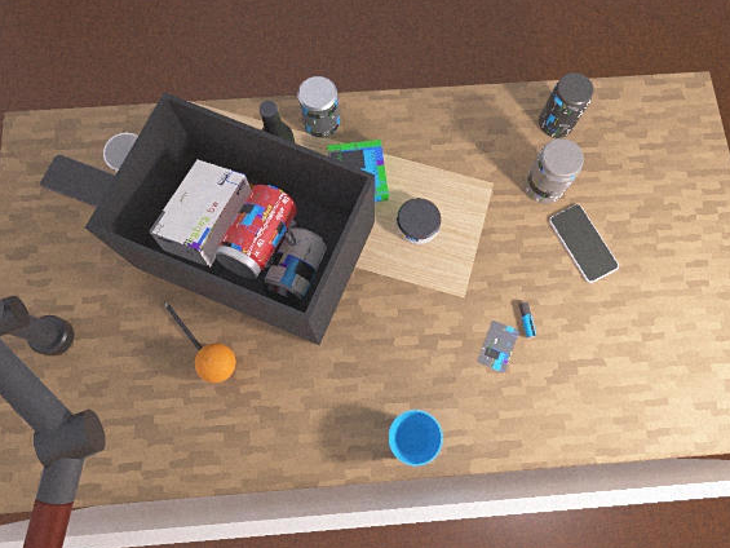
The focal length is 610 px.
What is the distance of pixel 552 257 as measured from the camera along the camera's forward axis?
3.842 ft

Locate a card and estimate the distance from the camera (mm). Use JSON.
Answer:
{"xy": [498, 347], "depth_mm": 1123}

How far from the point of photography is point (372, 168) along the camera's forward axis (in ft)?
3.897

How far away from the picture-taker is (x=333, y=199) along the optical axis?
1.132 metres

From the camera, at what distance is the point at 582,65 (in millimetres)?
2306

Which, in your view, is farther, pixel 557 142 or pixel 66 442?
pixel 557 142

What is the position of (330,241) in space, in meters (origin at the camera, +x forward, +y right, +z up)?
(1.178, -0.067, 0.063)

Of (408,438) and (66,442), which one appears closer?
(66,442)

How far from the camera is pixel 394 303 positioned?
3.768ft

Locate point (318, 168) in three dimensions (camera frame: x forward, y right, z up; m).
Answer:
(1.027, -0.078, 0.177)

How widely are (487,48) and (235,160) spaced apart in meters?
1.516

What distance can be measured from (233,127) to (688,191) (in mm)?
890

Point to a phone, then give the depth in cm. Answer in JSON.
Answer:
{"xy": [583, 243], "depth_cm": 117.0}

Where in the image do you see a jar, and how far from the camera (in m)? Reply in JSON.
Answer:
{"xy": [553, 171], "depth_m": 1.083}

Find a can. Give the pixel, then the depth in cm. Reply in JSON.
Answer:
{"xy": [417, 221], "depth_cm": 115.4}

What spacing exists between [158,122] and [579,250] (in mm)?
798

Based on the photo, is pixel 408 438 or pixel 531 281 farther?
pixel 531 281

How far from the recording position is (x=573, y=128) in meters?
1.221

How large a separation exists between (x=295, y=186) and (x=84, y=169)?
42.9cm

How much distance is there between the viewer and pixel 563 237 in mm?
1174

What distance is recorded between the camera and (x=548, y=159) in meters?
1.089
